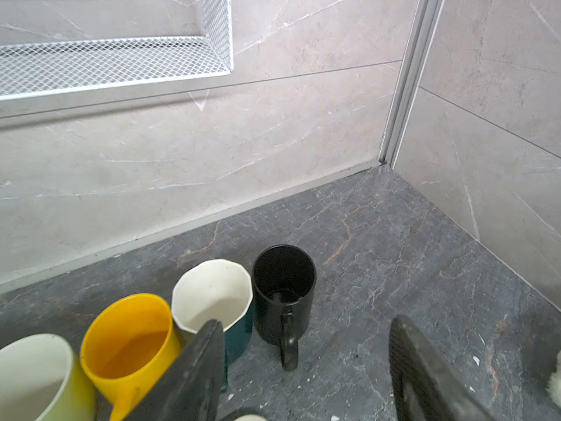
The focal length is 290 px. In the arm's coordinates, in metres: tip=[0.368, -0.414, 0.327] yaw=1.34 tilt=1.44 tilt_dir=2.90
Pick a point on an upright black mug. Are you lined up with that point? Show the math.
Upright black mug: at (282, 285)
Spot straight below the gripper: below the image
Offset right in the image: about -0.011 m
Offset up in the image: about 0.226 m
Image right, in the arm's axes = (cos(yaw), sin(yaw)) = (cos(1.34), sin(1.34)) = (0.229, 0.973)
Image up, in the arm's axes = (-sin(yaw), cos(yaw)) = (-0.973, 0.229)
Move = offset right * image right + offset up * image up = -0.011 * (0.229, 0.973) + 0.226 * (-0.973, 0.229) = (-0.222, 0.041) m
New position = tip + move = (0.368, -0.414) + (-0.222, 0.041) = (0.146, -0.373) m
Distance to move = sqrt((-0.222)^2 + 0.041^2) = 0.226 m
Lined up (within 0.02 m)? 0.226 >= 0.02, so no
